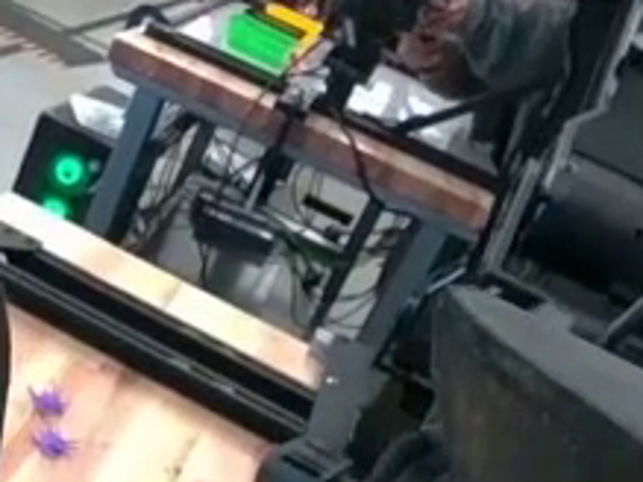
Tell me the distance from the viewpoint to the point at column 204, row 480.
About 0.657 m
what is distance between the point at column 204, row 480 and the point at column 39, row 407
About 0.123 m
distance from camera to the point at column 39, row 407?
About 0.639 m
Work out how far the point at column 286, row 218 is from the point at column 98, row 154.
About 0.921 m
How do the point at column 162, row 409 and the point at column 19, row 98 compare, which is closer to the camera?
The point at column 162, row 409
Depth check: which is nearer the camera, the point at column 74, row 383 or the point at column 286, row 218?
The point at column 74, row 383
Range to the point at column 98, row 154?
About 2.270 m
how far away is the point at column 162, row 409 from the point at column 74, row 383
About 0.069 m
